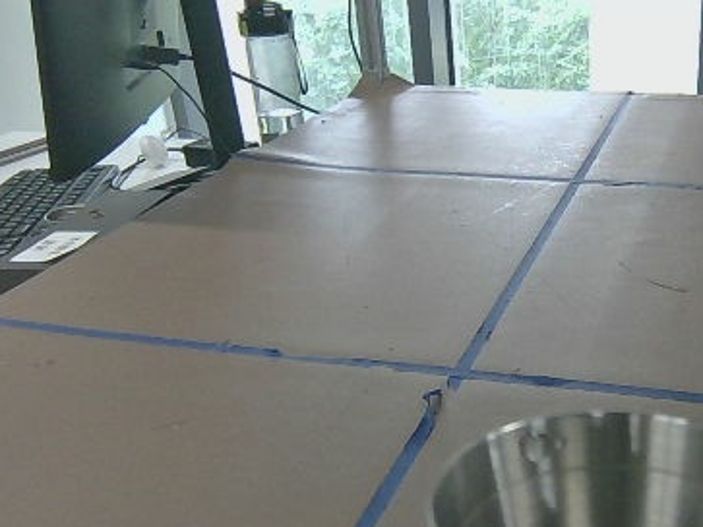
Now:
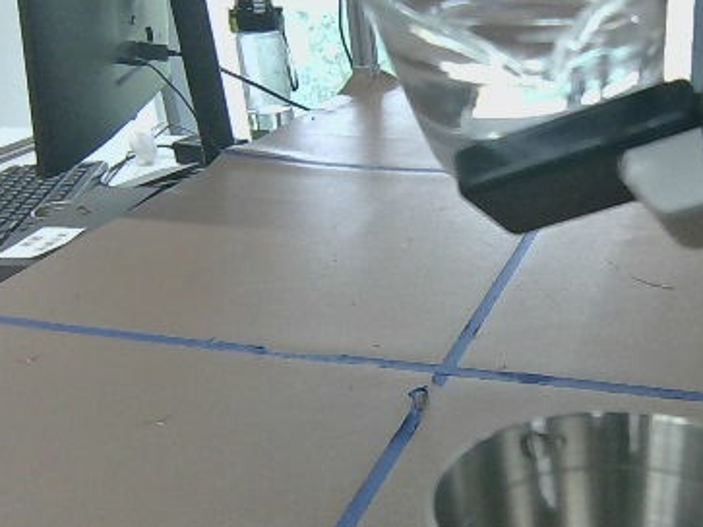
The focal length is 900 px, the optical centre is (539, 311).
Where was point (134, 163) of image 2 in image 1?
[145, 167]
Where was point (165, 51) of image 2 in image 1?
[176, 55]
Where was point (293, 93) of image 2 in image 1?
[302, 97]
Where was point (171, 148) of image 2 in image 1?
[181, 151]
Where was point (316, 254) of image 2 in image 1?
[328, 257]
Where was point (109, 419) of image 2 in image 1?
[125, 423]
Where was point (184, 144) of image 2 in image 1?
[195, 147]
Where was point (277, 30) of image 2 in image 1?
[287, 33]
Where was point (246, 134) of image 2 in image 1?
[257, 137]
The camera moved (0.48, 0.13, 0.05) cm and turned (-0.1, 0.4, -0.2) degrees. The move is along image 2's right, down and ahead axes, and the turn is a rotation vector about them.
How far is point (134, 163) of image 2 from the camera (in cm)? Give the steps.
In image 1: (145, 167)
Lens distortion: small
Without the rotation = (145, 167) rotated by (0.1, -0.4, 0.2) degrees = (138, 164)
Parallax in x = 138 − 134 = 4 px, too small to triangulate
Depth ≈ 129.3 cm
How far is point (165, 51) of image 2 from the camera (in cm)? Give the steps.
In image 1: (176, 55)
Lens distortion: small
Without the rotation = (176, 55) rotated by (0.1, -0.4, 0.2) degrees = (169, 51)
Parallax in x = 169 − 165 = 4 px, too small to triangulate
Depth ≈ 110.7 cm
